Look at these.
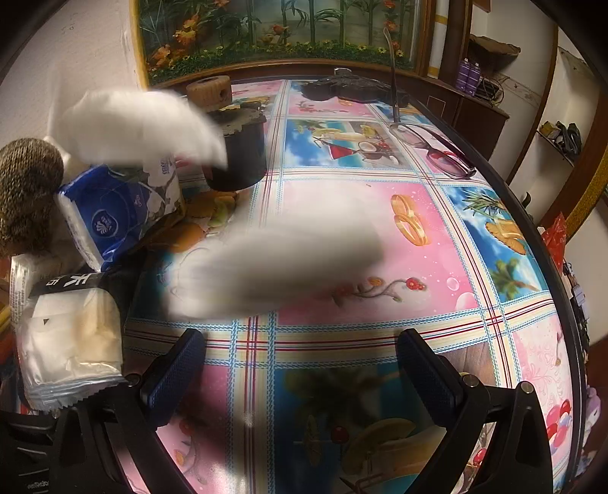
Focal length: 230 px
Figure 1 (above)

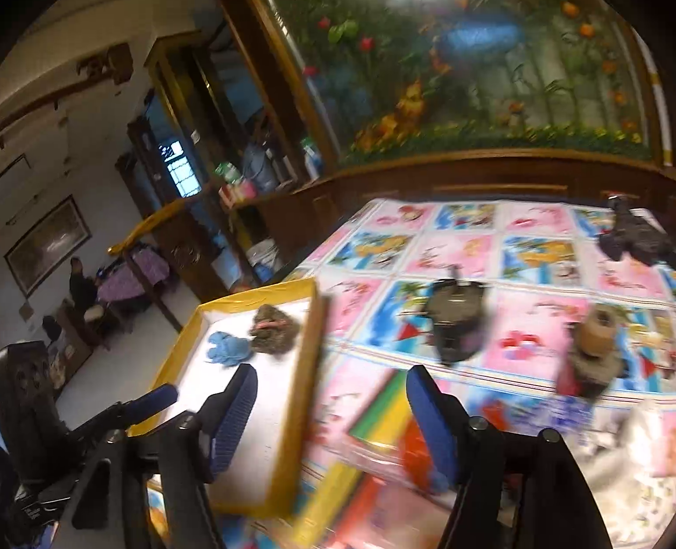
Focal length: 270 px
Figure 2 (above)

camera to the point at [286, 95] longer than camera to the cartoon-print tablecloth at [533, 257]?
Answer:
yep
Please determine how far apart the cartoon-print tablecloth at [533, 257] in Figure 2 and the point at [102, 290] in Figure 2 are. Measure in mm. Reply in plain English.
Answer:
Straight-line distance, the cartoon-print tablecloth at [533, 257] in Figure 2 to the point at [102, 290] in Figure 2: 3859 millimeters.
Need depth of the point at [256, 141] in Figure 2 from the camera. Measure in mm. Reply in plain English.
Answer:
The depth of the point at [256, 141] in Figure 2 is 1817 millimeters.
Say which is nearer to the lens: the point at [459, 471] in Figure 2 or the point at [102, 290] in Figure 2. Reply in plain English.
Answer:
In the depth comparison of the point at [459, 471] in Figure 2 and the point at [102, 290] in Figure 2, the closer one is the point at [459, 471] in Figure 2.
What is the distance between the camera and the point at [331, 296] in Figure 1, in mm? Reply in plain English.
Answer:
The distance from the camera to the point at [331, 296] in Figure 1 is 130 millimeters.
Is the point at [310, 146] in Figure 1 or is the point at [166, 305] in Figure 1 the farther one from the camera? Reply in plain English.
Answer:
Ranking the point at [310, 146] in Figure 1 and the point at [166, 305] in Figure 1 by depth, the farther comes out as the point at [310, 146] in Figure 1.
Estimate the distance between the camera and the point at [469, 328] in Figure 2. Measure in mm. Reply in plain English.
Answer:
The photo places the point at [469, 328] in Figure 2 at a depth of 221 millimeters.
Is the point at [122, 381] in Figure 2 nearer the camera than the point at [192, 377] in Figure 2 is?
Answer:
nope
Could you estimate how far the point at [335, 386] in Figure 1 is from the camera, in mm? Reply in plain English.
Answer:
From the lens, the point at [335, 386] in Figure 1 is about 102 millimeters away.
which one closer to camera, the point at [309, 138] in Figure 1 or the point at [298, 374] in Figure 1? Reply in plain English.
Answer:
Depth-wise, of the point at [309, 138] in Figure 1 and the point at [298, 374] in Figure 1, the nearer is the point at [298, 374] in Figure 1.
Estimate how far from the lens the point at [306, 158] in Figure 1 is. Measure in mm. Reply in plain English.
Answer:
The camera's distance to the point at [306, 158] in Figure 1 comes out to 212 millimeters.
